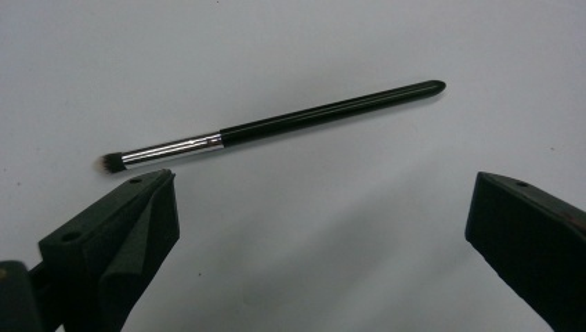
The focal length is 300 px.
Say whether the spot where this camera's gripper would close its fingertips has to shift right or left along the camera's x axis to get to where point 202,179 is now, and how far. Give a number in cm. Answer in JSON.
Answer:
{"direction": "left", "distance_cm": 4.8}

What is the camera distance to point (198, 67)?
0.14 m

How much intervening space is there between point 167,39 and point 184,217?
0.08 m

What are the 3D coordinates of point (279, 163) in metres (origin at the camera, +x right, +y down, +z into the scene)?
(-0.005, -0.001, 0.127)

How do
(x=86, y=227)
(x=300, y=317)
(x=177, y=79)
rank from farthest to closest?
(x=177, y=79) > (x=300, y=317) > (x=86, y=227)

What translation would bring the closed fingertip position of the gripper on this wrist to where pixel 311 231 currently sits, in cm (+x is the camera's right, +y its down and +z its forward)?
(-0.3, 2.0, 0.8)

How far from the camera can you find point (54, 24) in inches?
5.46

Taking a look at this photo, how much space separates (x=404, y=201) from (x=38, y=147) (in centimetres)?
15.5

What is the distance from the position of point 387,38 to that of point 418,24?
18 mm

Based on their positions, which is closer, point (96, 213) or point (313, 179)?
point (96, 213)

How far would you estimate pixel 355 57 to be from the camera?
140 millimetres

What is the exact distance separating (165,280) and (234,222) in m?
0.03

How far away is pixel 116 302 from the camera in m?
0.06

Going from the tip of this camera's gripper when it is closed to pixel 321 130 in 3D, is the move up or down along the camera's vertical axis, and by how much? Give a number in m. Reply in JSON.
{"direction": "up", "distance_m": 0.022}

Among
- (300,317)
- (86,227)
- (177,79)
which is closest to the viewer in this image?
(86,227)

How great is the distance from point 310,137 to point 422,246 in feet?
0.21

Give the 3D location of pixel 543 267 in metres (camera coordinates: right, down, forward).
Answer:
(0.057, 0.023, 0.067)

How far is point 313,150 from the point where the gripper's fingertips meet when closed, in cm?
2.1

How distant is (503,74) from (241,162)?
5.11 inches

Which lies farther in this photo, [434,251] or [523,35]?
[523,35]

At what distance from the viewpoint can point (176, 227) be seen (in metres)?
0.09

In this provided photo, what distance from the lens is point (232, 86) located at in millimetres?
134

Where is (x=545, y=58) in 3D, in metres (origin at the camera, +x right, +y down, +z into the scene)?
(0.122, -0.052, 0.143)

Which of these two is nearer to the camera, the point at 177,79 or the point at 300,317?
the point at 300,317

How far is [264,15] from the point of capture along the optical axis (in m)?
0.14

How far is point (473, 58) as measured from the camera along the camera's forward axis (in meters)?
0.14

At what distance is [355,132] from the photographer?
5.17 inches
